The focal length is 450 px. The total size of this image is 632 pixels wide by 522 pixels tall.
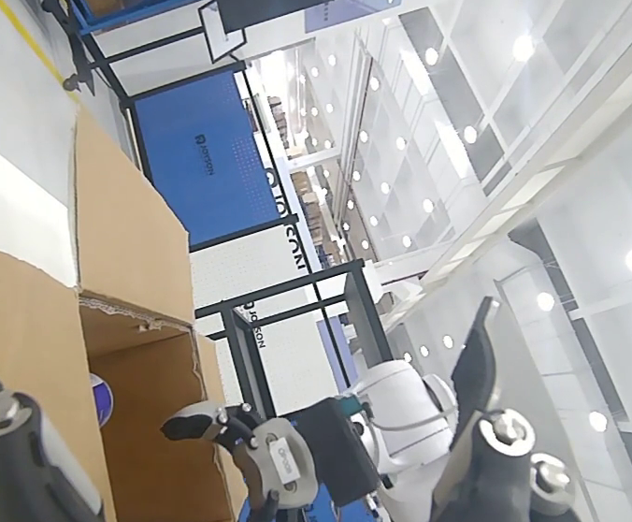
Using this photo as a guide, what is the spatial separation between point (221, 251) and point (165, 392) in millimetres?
2796

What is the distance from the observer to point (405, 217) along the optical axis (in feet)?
20.041

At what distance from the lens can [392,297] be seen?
6353 millimetres

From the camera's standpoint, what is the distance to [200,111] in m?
3.597

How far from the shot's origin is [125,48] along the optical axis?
10.616 feet

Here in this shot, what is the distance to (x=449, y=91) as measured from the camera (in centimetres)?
539.3

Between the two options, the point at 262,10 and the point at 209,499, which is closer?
the point at 209,499

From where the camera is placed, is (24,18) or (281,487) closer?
(281,487)

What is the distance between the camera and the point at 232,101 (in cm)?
363.3

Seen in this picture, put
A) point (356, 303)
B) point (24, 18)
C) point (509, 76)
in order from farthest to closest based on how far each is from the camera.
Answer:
point (509, 76) > point (24, 18) > point (356, 303)

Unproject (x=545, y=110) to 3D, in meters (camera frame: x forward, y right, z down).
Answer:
(4.819, 2.328, -1.524)

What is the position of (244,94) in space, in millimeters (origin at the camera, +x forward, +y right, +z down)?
(3659, -583, -1361)

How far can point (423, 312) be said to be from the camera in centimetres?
647.7

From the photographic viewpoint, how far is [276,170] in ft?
11.289

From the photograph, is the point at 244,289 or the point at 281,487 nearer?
the point at 281,487

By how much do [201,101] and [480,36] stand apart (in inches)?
122.00

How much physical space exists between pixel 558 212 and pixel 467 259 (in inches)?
49.49

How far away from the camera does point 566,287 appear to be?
5451mm

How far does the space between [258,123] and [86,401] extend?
360.6 cm

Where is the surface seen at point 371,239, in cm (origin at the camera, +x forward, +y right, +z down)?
(607.0, 72.8, -27.5)

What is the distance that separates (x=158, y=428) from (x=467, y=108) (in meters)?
5.602

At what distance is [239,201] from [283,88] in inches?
95.42

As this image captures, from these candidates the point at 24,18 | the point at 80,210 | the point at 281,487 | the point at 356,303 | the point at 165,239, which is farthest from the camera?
the point at 24,18
